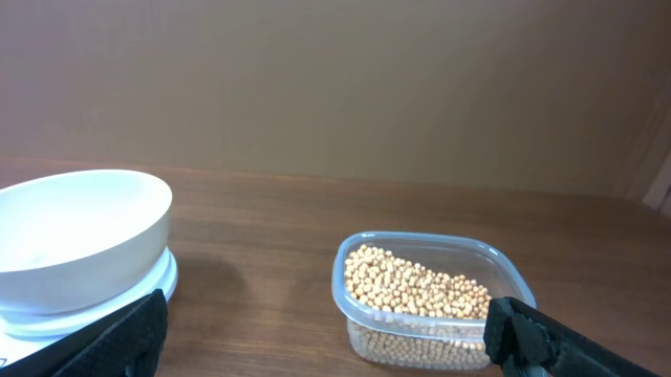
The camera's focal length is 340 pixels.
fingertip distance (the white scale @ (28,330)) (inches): 12
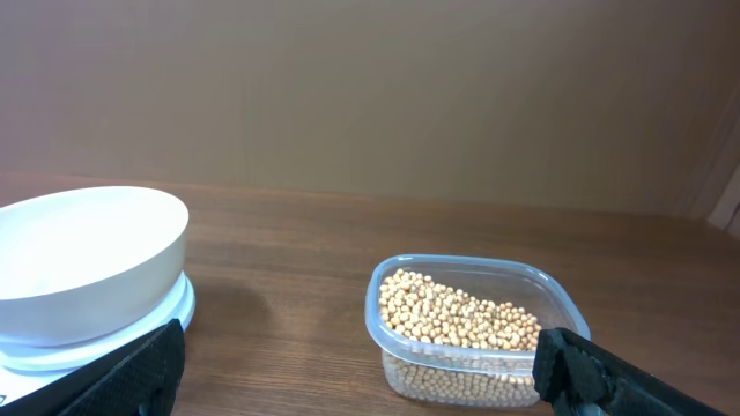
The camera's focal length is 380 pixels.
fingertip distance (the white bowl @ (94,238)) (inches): 15
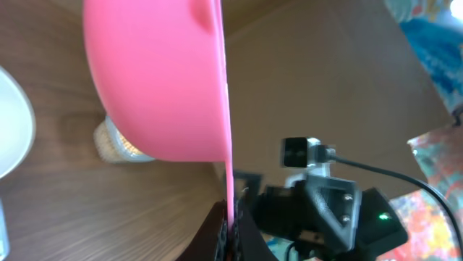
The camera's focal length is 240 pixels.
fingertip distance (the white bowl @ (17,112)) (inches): 12
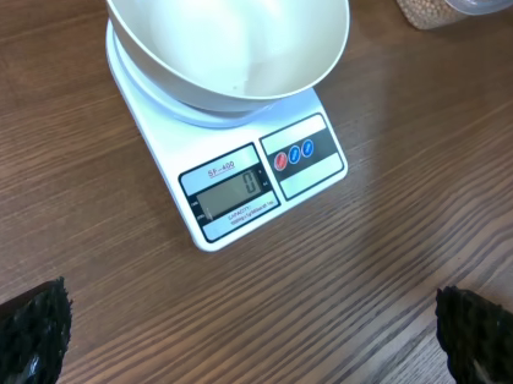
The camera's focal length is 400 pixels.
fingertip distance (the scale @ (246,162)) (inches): 9
